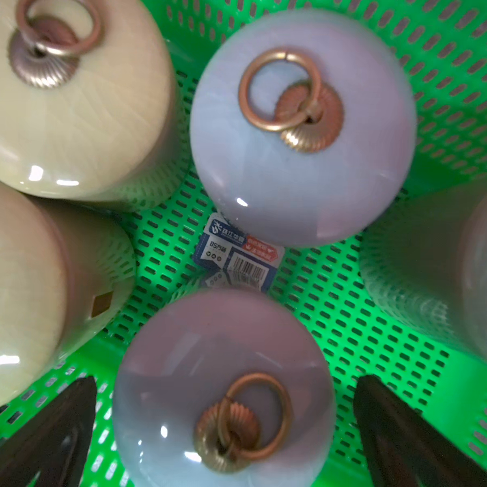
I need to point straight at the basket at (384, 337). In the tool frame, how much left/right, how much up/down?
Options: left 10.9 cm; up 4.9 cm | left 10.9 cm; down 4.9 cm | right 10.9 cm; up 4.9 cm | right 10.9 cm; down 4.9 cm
right 10.9 cm; down 4.9 cm

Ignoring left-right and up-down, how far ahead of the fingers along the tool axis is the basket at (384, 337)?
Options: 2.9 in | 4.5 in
2.9 in

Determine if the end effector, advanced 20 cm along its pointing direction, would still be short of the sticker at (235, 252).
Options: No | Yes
No

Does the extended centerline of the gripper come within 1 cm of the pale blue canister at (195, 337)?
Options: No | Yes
No

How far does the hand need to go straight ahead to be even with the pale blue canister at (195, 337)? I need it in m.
0.006 m

